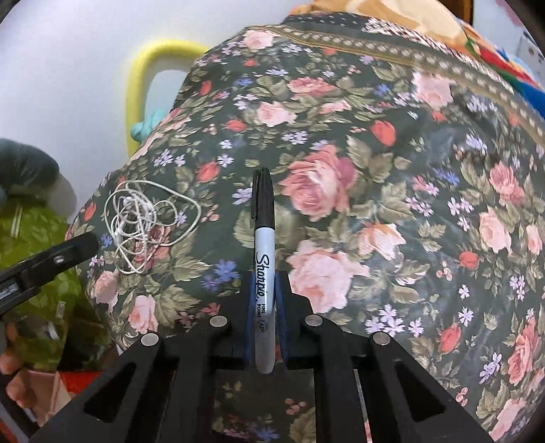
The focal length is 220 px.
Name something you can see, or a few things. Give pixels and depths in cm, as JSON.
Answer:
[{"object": "floral bedspread", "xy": [392, 203], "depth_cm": 16.0}, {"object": "black Sharpie marker", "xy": [264, 246], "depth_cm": 12.2}]

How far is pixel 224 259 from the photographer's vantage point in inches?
5.52

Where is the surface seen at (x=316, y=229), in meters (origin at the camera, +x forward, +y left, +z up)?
(0.155, -0.031, -0.006)

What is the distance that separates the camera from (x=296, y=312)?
3.34 inches

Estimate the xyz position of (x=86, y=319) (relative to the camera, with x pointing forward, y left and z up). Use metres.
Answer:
(0.505, 0.646, -0.346)

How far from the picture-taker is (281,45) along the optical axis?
0.864 ft

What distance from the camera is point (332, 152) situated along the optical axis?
0.159 metres

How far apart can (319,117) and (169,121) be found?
204 millimetres

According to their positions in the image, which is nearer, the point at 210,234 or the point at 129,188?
the point at 210,234

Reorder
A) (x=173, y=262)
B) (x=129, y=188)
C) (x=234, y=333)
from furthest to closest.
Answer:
(x=129, y=188) → (x=173, y=262) → (x=234, y=333)

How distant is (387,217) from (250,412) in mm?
181

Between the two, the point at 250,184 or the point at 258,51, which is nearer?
the point at 250,184

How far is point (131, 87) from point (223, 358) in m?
0.884

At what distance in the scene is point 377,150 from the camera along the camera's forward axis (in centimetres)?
15.8

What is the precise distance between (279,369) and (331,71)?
33.7 centimetres

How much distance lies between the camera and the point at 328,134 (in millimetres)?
175

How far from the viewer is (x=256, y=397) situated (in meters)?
0.121

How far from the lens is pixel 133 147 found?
71.1 cm
